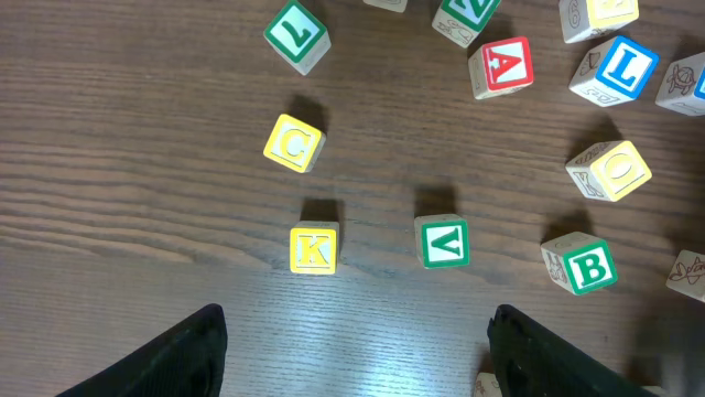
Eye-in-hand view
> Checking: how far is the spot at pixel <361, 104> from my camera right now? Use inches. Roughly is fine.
The camera is 10 in from the spot at pixel <361, 104>.
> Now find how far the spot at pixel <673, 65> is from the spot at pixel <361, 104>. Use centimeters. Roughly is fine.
Looks like 22 cm.
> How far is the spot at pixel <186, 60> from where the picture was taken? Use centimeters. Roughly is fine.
Looks like 26 cm.
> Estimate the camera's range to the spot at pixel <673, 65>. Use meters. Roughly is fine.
0.24 m.
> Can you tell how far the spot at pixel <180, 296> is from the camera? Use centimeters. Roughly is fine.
The spot at pixel <180, 296> sits about 27 cm away.
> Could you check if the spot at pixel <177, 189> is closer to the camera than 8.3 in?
no
